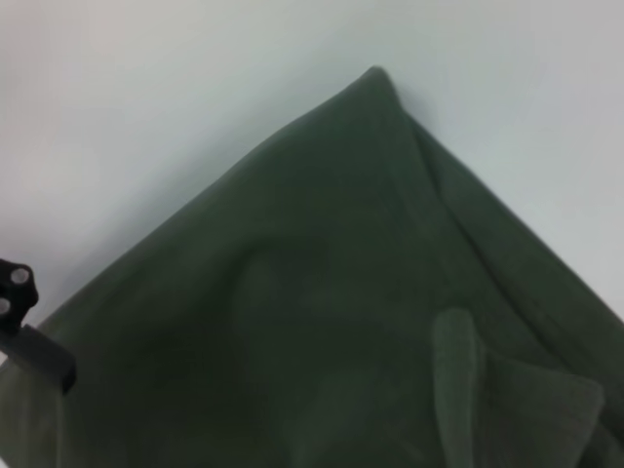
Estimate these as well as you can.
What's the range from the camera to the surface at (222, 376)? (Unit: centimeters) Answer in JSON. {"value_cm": 27.5}
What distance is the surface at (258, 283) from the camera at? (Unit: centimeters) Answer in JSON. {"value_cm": 28.2}
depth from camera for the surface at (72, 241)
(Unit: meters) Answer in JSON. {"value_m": 0.293}
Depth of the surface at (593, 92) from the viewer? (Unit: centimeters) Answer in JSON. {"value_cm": 29.0}
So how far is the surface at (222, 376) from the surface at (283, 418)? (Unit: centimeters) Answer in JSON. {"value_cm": 3.4}
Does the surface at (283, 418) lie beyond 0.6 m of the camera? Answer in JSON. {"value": false}
